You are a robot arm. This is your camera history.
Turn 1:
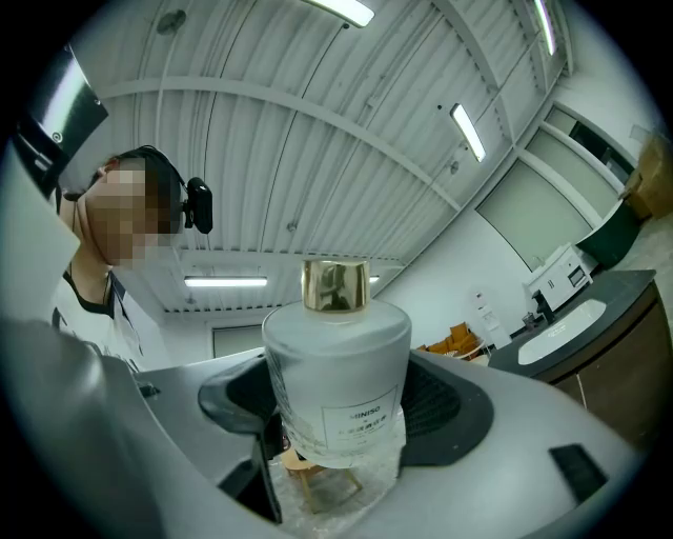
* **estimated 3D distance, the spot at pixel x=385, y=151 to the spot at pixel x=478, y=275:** 3.0 metres
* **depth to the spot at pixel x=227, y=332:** 3.2 metres
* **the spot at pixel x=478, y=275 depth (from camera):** 2.7 metres
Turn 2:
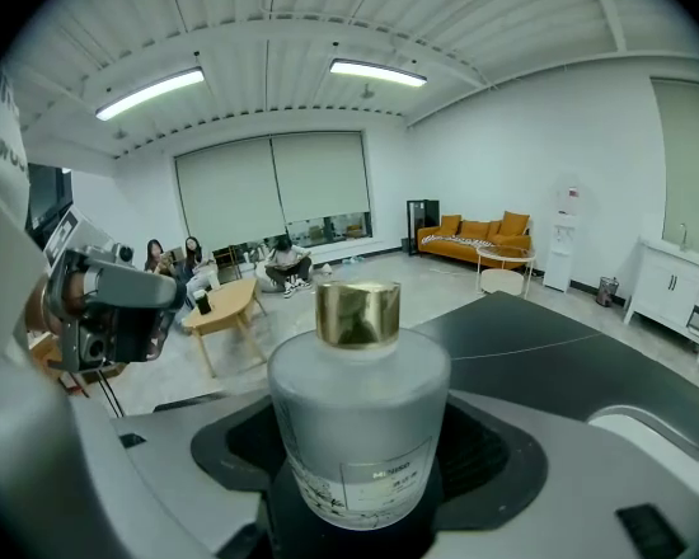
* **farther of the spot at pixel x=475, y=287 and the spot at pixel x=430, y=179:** The spot at pixel x=430, y=179
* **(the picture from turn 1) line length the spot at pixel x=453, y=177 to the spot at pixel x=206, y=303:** 5.5 metres
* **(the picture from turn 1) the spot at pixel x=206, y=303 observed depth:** 2.7 metres
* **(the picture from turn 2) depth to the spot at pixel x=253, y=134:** 2.8 metres
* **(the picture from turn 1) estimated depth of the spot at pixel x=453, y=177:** 2.3 metres
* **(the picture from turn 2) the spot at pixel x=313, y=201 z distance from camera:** 3.7 metres
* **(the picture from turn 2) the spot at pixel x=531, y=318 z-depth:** 0.2 metres
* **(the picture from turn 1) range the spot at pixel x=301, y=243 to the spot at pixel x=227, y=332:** 2.8 metres
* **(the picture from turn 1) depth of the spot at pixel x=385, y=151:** 1.5 metres
